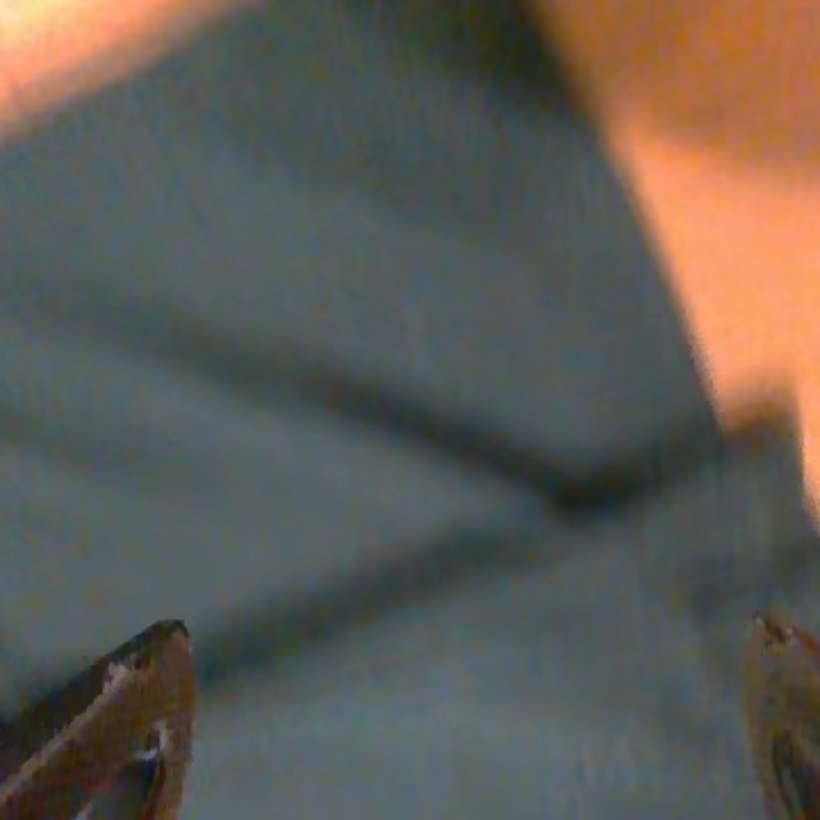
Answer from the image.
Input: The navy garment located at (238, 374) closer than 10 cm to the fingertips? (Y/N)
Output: N
